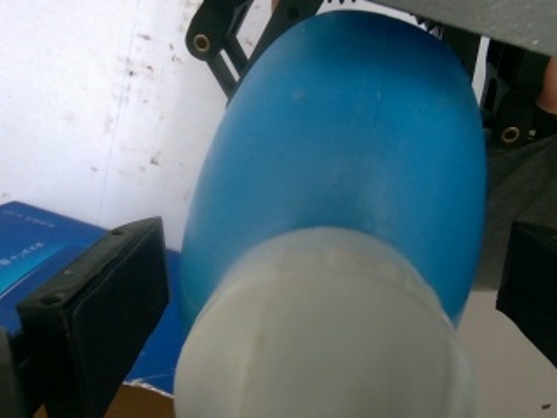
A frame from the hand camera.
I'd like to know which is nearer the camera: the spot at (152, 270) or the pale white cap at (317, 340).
The closer one is the pale white cap at (317, 340).
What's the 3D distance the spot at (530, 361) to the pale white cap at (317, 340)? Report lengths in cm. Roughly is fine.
About 46 cm, straight-line.
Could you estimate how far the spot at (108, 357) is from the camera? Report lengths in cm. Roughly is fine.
Estimated at 8 cm.
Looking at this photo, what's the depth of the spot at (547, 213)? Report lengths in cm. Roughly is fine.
40 cm.
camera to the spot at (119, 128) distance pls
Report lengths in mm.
340 mm.
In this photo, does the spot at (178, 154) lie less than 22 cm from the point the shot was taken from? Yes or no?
No.
